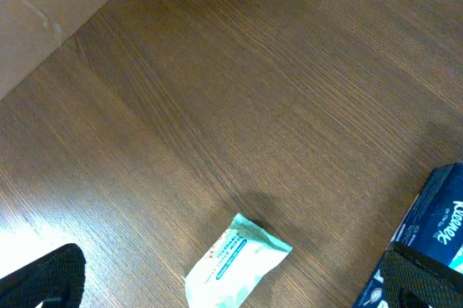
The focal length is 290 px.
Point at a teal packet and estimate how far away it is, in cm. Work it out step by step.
Location: (246, 253)
Edge pixels: (207, 252), (252, 289)
Span in the image = √((252 - 207)² + (289 - 252)²) = 58 px
Actual span ≈ 6.1 cm
Depth = focal length × actual span / span in the image = 290 × 6.1 / 58 = 30.5 cm
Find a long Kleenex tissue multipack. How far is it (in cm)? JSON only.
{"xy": [460, 226], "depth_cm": 25.8}
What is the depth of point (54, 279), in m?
0.069
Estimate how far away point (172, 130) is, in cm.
37.5
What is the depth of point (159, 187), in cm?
36.1
